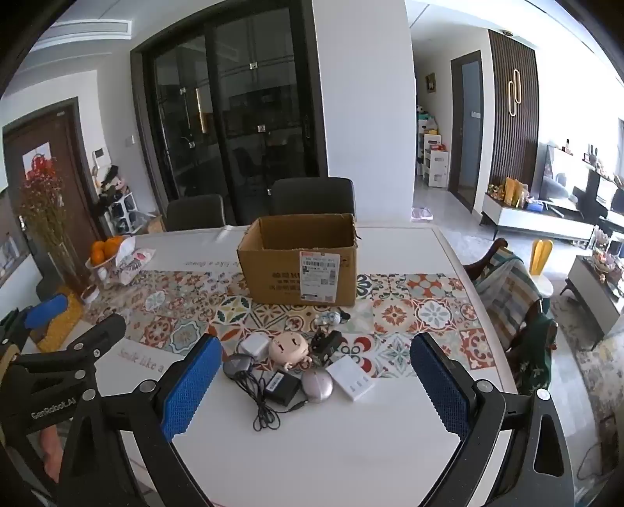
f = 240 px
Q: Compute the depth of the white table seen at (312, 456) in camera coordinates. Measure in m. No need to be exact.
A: 0.26 metres or so.
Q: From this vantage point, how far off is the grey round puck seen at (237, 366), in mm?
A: About 372 millimetres.
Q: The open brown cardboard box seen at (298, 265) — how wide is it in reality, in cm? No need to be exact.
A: Around 23 centimetres across.
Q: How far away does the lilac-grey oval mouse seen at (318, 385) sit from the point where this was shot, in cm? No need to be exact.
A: It's about 33 centimetres away.
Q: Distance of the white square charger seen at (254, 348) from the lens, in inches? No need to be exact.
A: 16 inches or so.
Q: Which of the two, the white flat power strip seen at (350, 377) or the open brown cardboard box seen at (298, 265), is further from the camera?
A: I'd go with the open brown cardboard box.
